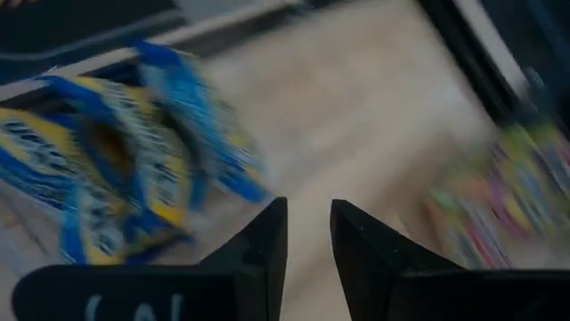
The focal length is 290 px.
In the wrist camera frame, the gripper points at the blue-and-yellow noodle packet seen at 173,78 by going up.
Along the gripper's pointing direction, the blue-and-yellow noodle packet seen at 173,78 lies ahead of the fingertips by 3.5 inches.
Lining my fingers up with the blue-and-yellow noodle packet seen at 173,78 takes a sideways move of 3.2 inches left.
